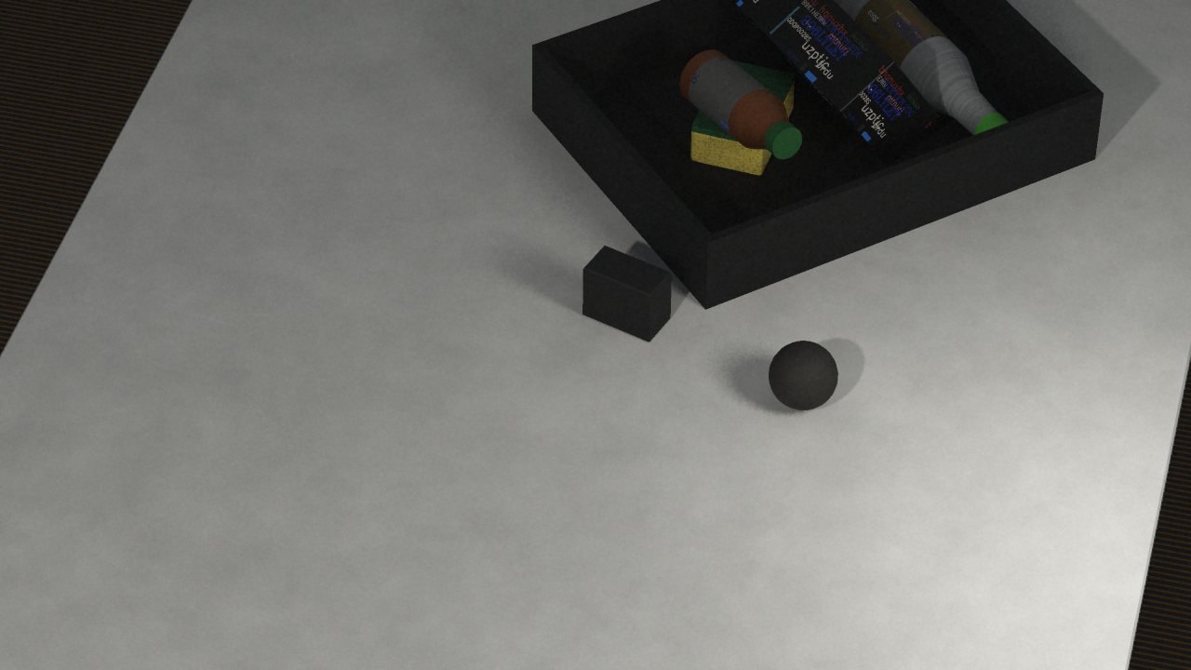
How far off is the ball seen at (803,375) from whoever took this picture? Tell me briefly.
Answer: 303 centimetres, roughly.
Give me the range from the camera to the block seen at (626,293). Tell me briefly.
Answer: Looks like 311 centimetres.
I want to know how far pixel (447,229) is from the camera. Tell me briefly.
Answer: Maybe 323 centimetres.
